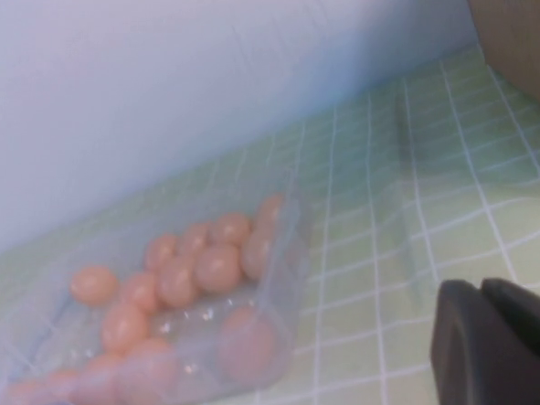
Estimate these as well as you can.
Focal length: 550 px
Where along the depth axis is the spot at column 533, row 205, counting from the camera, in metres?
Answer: 0.399
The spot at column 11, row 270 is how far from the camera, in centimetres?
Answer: 91.2
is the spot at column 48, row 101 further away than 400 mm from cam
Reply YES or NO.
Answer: YES.
